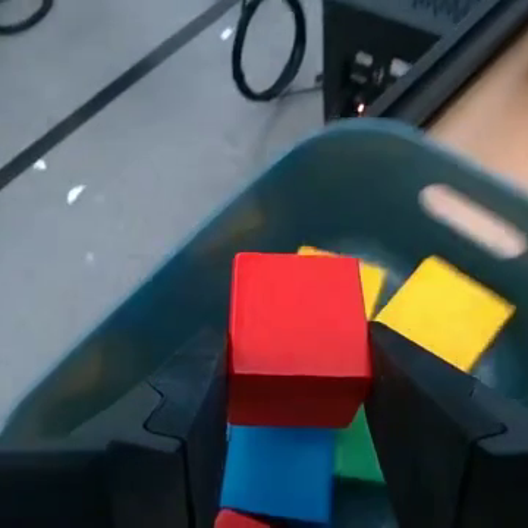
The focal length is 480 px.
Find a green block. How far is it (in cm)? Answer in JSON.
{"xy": [355, 455], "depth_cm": 12.4}
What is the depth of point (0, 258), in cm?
120.0
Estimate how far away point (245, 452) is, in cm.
12.6
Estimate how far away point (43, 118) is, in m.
1.410
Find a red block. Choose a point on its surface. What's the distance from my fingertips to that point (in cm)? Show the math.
Where the fingertips would meet: at (294, 352), depth ~ 11.0 cm
Red block: at (299, 358), depth ~ 9.4 cm
Forward = object depth - fingertip depth = 9.4 - 11.0 = -1.6 cm
Right of the fingertips ~ 0.0 cm
Down from the fingertips ~ -0.1 cm
Total distance = sqrt(forward**2 + right**2 + down**2) = sqrt((-1.6)**2 + 0.0**2 + (-0.1)**2) = 1.6 cm
